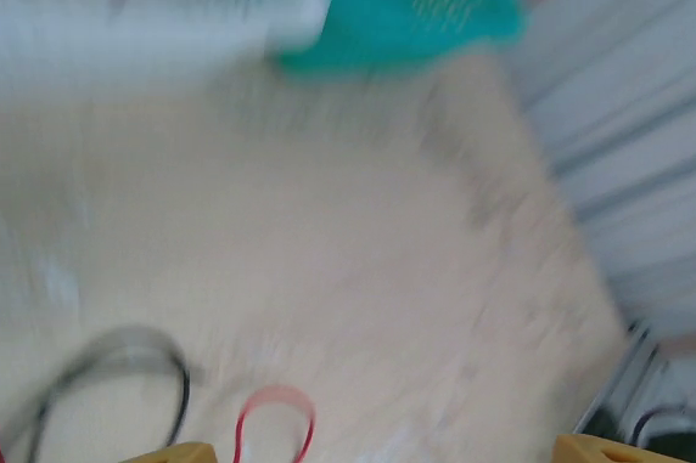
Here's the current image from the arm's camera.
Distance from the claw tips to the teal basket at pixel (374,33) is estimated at 28.0cm.
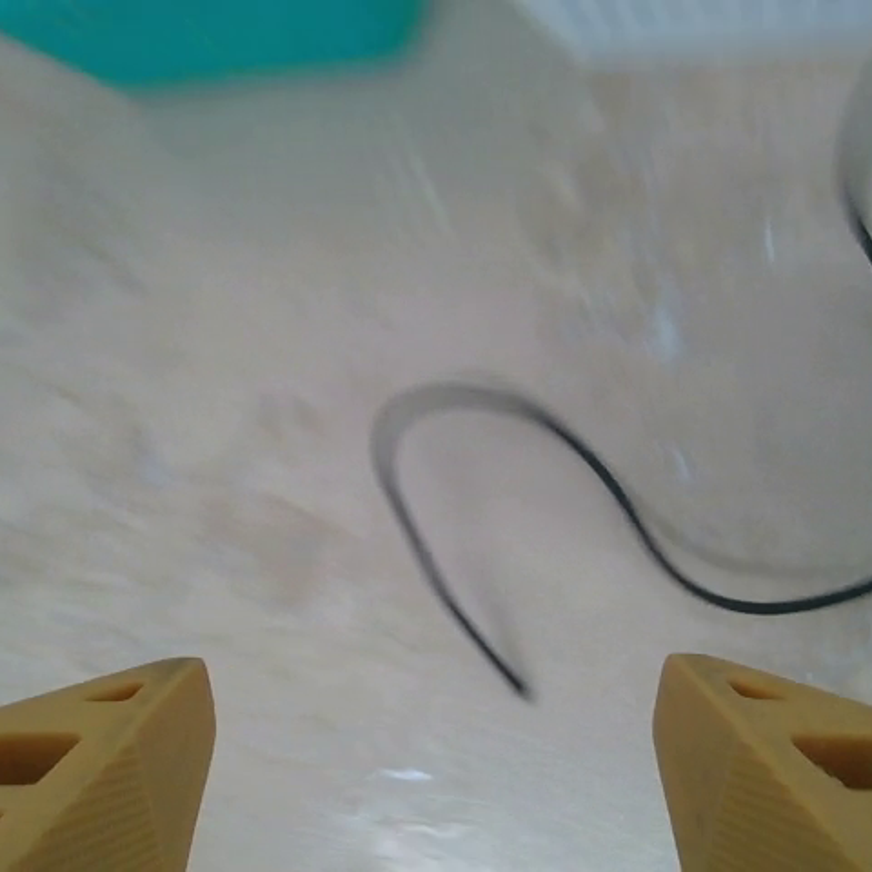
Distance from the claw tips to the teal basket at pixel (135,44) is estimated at 33.7cm.
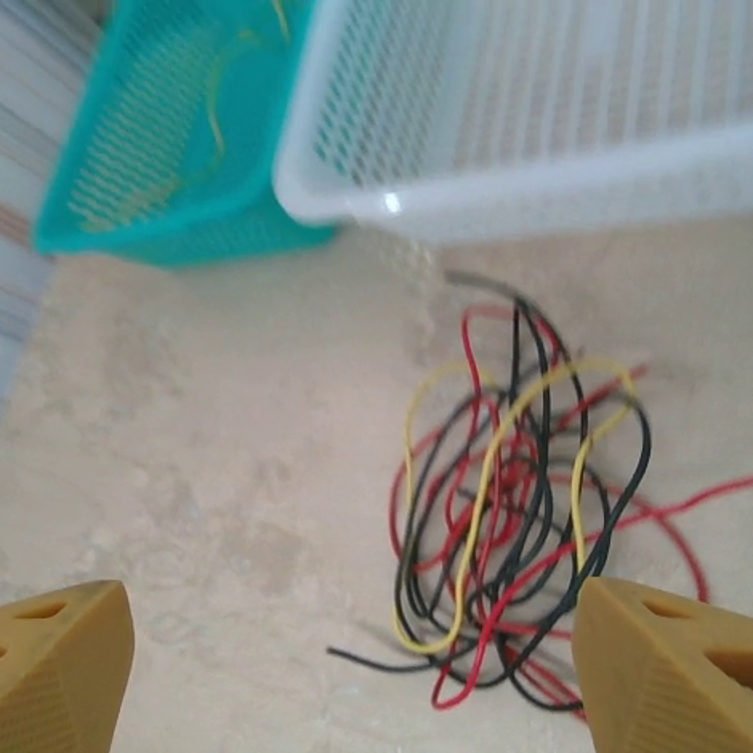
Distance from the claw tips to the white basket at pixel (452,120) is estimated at 38.9cm.
